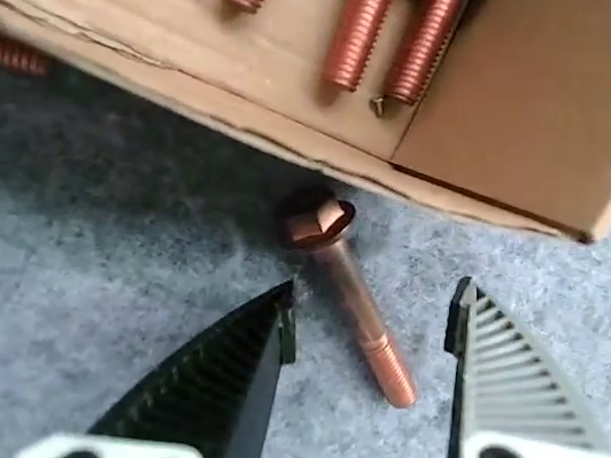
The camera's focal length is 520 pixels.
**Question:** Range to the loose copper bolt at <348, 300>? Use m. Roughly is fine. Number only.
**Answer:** 0.13

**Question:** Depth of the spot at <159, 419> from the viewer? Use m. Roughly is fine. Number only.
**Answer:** 0.08

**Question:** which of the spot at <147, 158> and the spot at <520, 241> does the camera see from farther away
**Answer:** spot at <520, 241>

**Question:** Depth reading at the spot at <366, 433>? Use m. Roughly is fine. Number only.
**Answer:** 0.16

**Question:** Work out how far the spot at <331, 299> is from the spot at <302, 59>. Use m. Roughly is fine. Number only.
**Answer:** 0.06

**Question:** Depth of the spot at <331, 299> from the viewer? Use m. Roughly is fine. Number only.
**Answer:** 0.14

